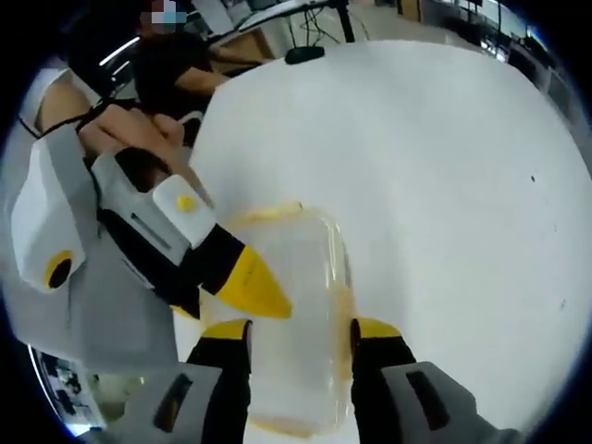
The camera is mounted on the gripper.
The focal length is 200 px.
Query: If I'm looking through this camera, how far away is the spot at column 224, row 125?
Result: 13.1 in
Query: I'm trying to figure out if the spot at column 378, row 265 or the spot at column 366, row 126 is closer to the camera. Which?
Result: The spot at column 378, row 265
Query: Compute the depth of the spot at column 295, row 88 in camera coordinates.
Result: 12.1 in
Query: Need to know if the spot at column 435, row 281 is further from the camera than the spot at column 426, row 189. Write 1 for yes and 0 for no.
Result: 0
